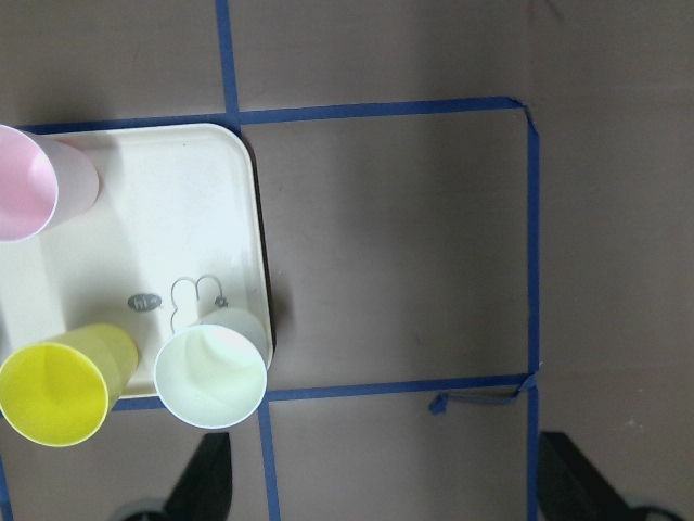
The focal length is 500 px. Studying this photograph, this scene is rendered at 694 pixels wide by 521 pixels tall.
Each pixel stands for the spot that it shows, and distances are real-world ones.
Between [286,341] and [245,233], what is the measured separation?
0.099 m

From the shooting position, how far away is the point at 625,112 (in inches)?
15.98

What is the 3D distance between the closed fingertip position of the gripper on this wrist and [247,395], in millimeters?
236

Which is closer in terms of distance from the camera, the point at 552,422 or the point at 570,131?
the point at 570,131

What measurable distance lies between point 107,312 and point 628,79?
465 mm

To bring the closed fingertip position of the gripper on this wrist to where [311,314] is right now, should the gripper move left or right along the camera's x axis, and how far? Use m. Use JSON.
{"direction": "left", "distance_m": 0.045}

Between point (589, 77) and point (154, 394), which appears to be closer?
point (589, 77)

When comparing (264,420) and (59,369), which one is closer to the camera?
(59,369)

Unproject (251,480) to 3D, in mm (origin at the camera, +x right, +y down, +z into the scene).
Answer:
(-89, 197, 455)

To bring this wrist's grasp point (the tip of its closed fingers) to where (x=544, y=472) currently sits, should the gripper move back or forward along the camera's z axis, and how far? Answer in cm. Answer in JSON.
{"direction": "back", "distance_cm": 2.1}

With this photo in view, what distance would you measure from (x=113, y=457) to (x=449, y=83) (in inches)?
16.95

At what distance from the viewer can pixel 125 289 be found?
41.8cm

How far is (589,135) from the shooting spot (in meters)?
0.409

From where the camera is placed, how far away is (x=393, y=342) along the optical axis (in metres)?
0.436

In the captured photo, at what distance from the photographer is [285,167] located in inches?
15.98

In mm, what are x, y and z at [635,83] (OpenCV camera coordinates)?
(229, -144, 402)

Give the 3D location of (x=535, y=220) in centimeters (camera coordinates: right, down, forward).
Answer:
(15.5, -3.5, 42.0)

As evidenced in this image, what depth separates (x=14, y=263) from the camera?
41.0 centimetres

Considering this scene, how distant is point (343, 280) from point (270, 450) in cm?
16.9

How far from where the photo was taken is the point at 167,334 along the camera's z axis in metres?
0.427

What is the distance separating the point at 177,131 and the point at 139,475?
11.97 inches

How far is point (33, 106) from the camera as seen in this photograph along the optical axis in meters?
0.391

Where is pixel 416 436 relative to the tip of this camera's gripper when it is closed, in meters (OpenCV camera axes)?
(0.048, 0.099, 0.293)

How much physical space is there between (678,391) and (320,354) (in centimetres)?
32.5

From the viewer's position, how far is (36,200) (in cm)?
38.7
